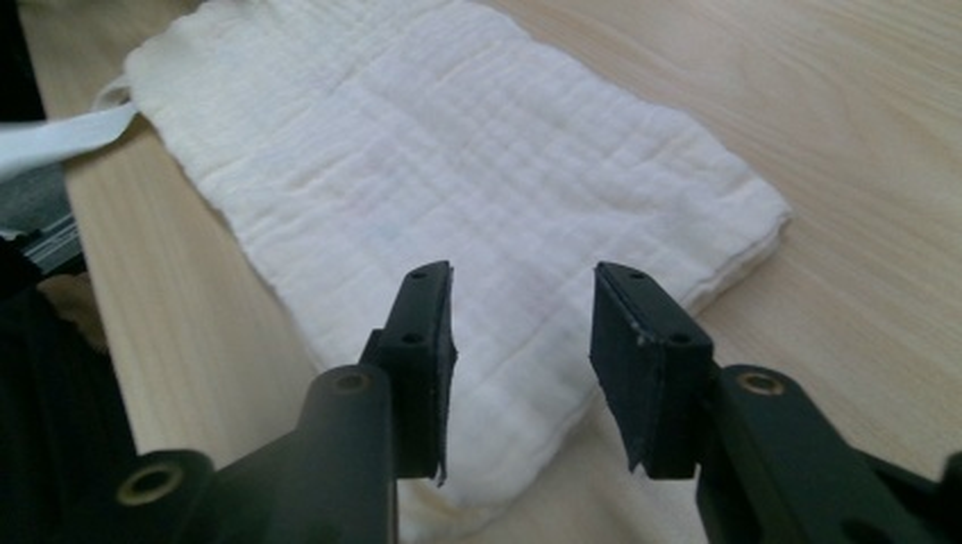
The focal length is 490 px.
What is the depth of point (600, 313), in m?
0.095
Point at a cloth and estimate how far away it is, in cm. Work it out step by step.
Location: (395, 139)
Endpoints: (283, 300), (623, 90)
Size in the image = √((623 − 283)² + (300 − 90)²) = 400 px
Actual size ≈ 14.6 cm
Depth = focal length × actual size ÷ size in the image = 490 × 14.6 ÷ 400 = 17.9 cm
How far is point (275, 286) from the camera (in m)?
0.172
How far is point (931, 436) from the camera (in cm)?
11.6
